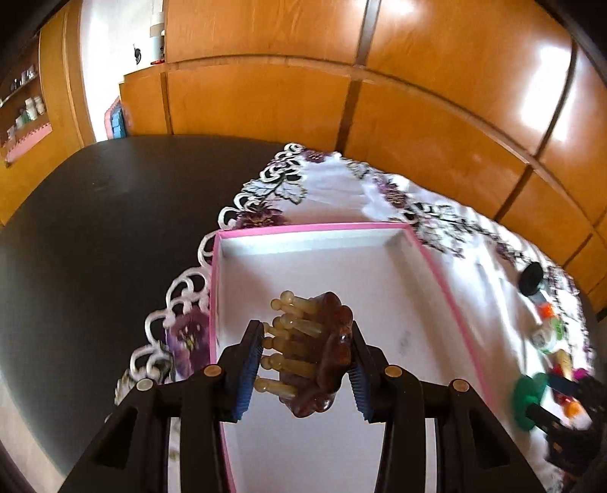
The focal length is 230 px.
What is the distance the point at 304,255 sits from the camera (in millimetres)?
219

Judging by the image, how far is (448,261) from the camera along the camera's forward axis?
243mm

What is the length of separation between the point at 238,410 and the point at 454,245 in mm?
311

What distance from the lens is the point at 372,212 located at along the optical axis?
0.275m

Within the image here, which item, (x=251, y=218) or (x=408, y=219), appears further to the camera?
(x=408, y=219)

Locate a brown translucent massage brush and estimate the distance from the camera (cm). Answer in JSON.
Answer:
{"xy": [315, 353], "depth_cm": 10.1}

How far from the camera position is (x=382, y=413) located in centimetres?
6.1

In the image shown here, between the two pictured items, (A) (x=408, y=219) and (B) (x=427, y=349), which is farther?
(A) (x=408, y=219)

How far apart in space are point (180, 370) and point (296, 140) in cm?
41.3

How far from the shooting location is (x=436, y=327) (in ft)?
0.602

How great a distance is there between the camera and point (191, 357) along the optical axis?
6.07 inches

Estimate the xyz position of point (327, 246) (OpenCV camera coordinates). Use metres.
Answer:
(0.025, -0.018, 0.224)

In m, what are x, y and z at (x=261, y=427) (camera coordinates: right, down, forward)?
(-0.027, 0.109, 0.128)

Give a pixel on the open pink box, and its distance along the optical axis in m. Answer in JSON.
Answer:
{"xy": [440, 283], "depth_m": 0.184}

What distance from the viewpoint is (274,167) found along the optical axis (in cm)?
31.4

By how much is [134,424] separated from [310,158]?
14.64 inches

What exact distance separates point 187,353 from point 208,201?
0.185 metres

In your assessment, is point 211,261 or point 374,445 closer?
point 374,445

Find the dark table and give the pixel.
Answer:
[95,228]

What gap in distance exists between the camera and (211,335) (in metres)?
0.142
